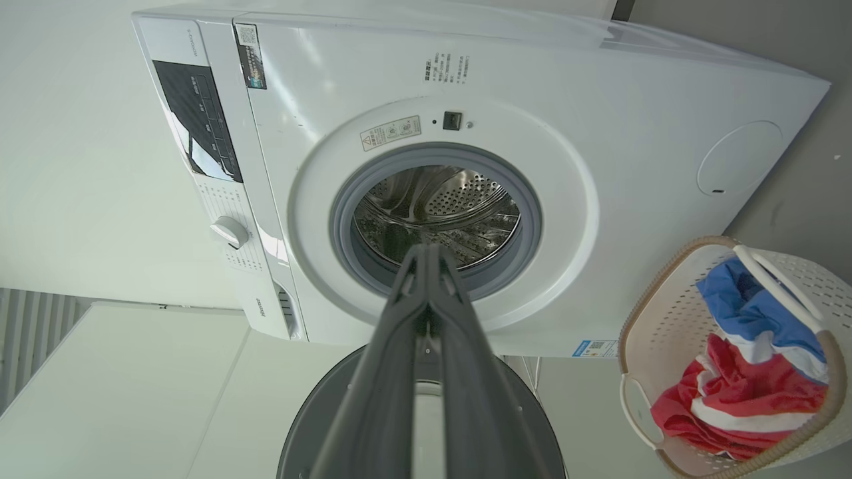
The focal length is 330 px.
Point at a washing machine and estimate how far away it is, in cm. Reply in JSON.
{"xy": [551, 142], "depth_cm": 42.8}
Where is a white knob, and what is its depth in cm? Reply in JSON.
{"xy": [229, 230], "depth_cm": 51.1}
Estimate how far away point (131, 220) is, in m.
1.236
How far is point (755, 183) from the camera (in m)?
0.447
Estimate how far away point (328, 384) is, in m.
0.602
